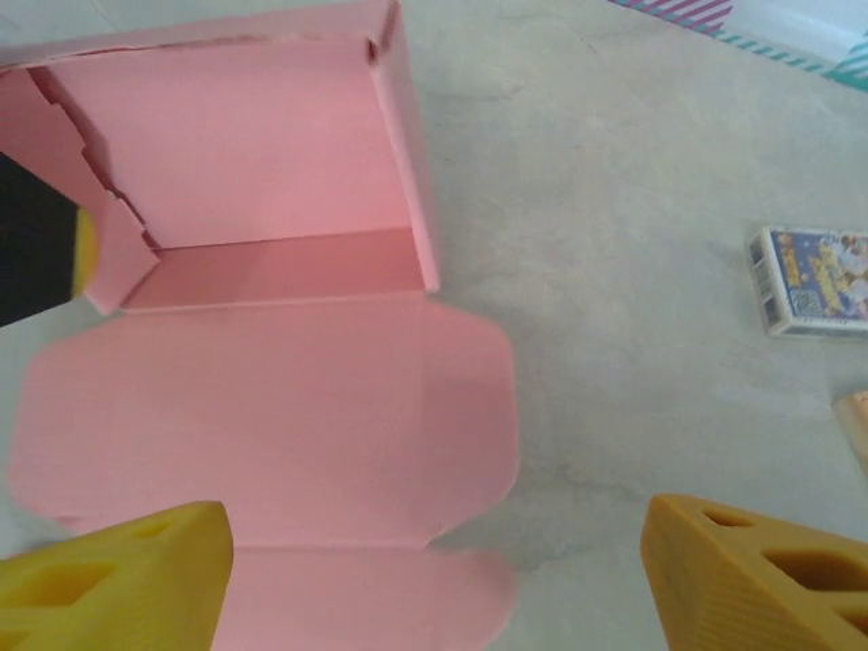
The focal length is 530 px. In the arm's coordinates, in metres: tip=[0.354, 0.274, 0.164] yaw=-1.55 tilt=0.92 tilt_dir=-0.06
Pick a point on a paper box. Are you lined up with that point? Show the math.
Paper box: pixel (281, 376)
Spot straight below the gripper: (401, 566)
Error right in the image ≈ -0.057 m
Error up in the image ≈ 0.082 m
Image right, in the arm's axes = (cos(yaw), sin(yaw)) = (cos(-1.55), sin(-1.55)) = (0.021, -1.000)
Image up, in the arm's axes = (-sin(yaw), cos(yaw)) = (1.000, 0.021)
Move = error right * image right + error up * image up = -0.057 * (0.021, -1.000) + 0.082 * (1.000, 0.021) = (0.081, 0.059) m
Target = tip + move = (0.354, 0.274) + (0.081, 0.059) = (0.435, 0.333) m
Distance to move = sqrt(0.081^2 + 0.059^2) = 0.100 m
Lined up (within 0.02 m)? 0.100 >= 0.02, so no
